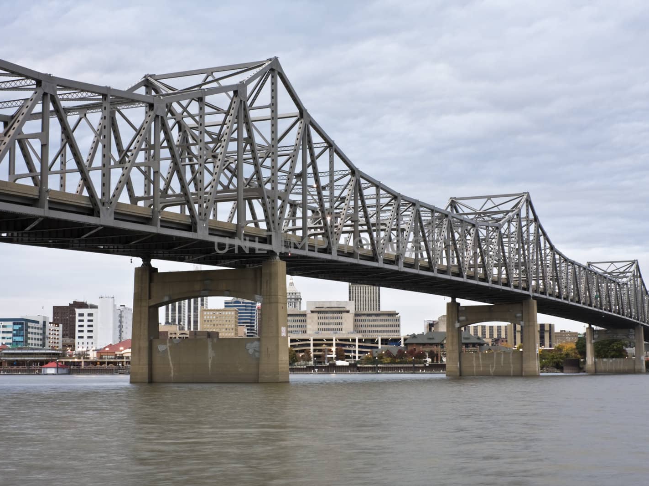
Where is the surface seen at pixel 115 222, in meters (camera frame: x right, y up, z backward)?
(-11.12, 1.09, -50.39)

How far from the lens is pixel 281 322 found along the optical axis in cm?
6376

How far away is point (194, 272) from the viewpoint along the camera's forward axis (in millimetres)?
68436

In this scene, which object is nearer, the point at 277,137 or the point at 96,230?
the point at 96,230

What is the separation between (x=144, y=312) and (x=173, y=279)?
11.8 ft

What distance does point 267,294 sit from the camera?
6454 centimetres

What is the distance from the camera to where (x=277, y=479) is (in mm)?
17526

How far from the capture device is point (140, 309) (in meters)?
71.7

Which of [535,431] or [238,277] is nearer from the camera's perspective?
[535,431]

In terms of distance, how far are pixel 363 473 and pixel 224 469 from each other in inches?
109

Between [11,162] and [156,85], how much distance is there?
26.4m

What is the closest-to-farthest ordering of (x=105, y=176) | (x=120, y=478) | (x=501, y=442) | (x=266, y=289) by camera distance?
(x=120, y=478)
(x=501, y=442)
(x=105, y=176)
(x=266, y=289)

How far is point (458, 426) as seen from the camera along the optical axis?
2933cm

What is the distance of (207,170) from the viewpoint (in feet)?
200

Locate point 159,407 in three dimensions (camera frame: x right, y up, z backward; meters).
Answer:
(-6.70, -6.70, -38.61)

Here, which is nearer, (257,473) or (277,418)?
(257,473)

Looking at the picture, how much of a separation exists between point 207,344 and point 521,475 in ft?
171

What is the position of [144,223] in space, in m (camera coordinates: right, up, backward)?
(-10.34, 1.13, -54.59)

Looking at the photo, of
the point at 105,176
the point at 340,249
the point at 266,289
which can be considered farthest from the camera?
the point at 340,249

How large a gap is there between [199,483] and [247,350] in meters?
49.4

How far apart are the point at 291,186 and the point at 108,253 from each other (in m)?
13.9

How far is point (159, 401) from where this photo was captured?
43.6 metres

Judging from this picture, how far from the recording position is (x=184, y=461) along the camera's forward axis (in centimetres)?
2003
